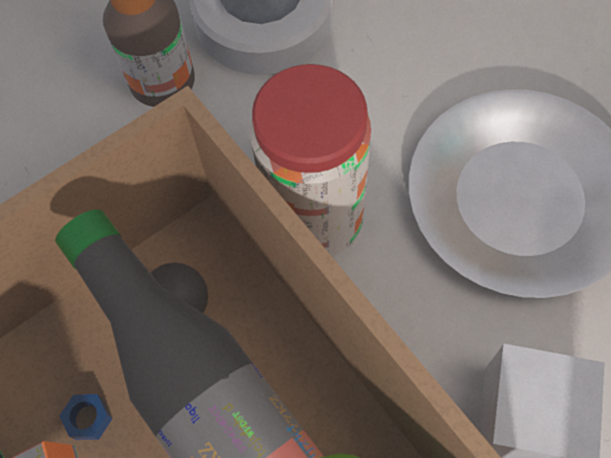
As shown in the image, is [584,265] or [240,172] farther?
[584,265]

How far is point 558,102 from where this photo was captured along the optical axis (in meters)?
0.56

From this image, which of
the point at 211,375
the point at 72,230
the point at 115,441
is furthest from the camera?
the point at 115,441

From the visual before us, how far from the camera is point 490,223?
1.769 ft

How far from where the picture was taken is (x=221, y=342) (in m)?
0.39

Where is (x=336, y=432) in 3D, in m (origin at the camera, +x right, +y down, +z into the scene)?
(0.019, 0.126, 0.487)

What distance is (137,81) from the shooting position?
56.1 cm

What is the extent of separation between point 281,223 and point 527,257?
0.646ft

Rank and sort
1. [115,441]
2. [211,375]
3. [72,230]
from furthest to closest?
[115,441] > [72,230] > [211,375]

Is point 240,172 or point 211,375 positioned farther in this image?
point 240,172

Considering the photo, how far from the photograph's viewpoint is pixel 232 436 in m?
0.36

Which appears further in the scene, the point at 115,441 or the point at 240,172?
the point at 115,441

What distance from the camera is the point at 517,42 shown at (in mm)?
603

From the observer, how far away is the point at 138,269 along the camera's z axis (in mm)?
408

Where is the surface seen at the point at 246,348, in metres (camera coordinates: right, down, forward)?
(-0.038, 0.078, 0.510)

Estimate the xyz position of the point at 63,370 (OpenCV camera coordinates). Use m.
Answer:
(-0.156, 0.091, 0.508)

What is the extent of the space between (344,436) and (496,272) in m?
0.14

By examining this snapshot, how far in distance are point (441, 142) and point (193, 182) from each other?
17.6 cm

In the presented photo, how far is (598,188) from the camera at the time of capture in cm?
54.3

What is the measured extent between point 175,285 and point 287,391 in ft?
0.32

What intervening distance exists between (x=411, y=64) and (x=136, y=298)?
0.31 meters

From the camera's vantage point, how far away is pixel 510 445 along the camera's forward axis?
16.89 inches

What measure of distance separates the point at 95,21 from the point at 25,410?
30.6 centimetres
